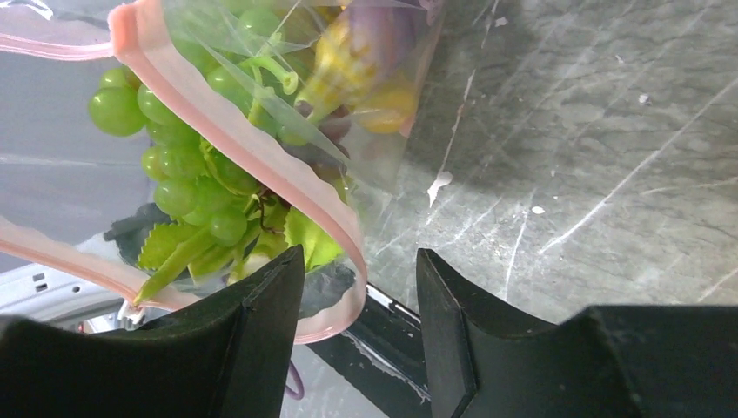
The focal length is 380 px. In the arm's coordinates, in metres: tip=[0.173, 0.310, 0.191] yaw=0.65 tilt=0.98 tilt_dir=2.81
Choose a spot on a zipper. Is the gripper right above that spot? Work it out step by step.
Zipper: at (252, 148)
Going straight down, the gripper lands at: (361, 254)
Gap right in the picture ≈ -0.010 m
Gap up in the picture ≈ 0.040 m
Picture right, in the arm's axes = (cos(yaw), sin(yaw)) = (cos(0.65), sin(0.65)) = (0.796, 0.605)
Picture up, in the arm's axes = (-sin(yaw), cos(yaw)) = (-0.605, 0.796)
Move = gap right * picture right + gap up * picture up = -0.010 * (0.796, 0.605) + 0.040 * (-0.605, 0.796) = (-0.032, 0.026) m
New position = tip + move = (0.173, 0.310) + (-0.032, 0.026) = (0.141, 0.336) m
Length of the move = sqrt((-0.032)^2 + 0.026^2) = 0.041 m
Lined up (within 0.02 m)? 0.041 >= 0.02, so no
